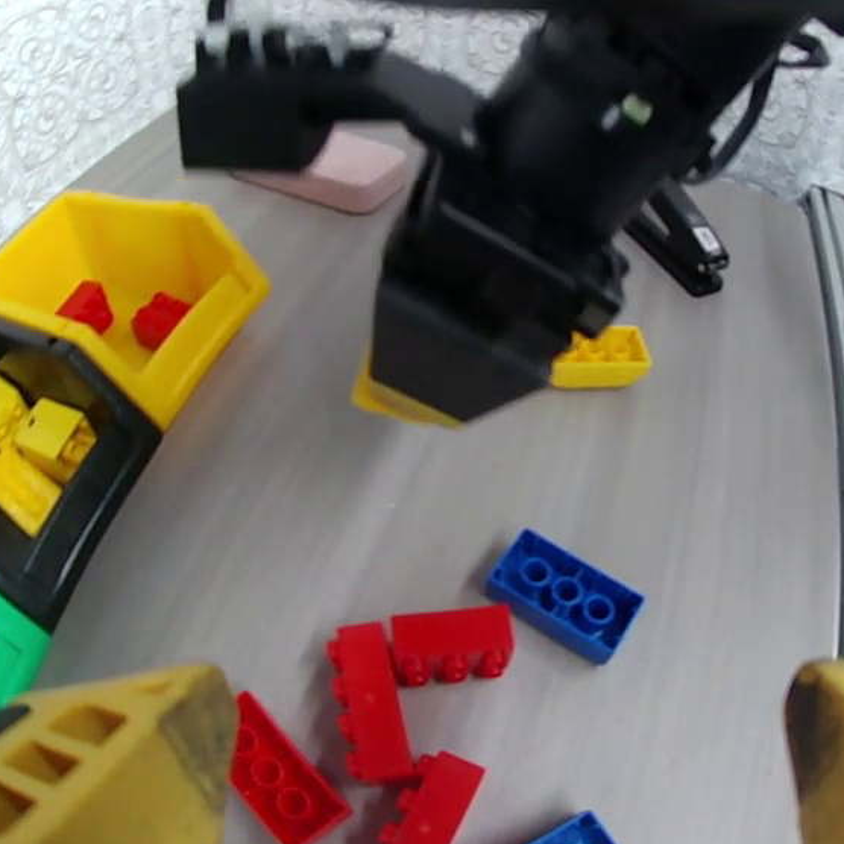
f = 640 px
<question>Which half of the frame is the worse place to drop a tool that must not touch the blue brick at (553, 591), left or right?</question>
<answer>Right</answer>
<question>Splitting the image down the middle and listing items per half, on which half's list, right or left, does the blue brick at (553, 591) appear?</question>
<answer>Right</answer>
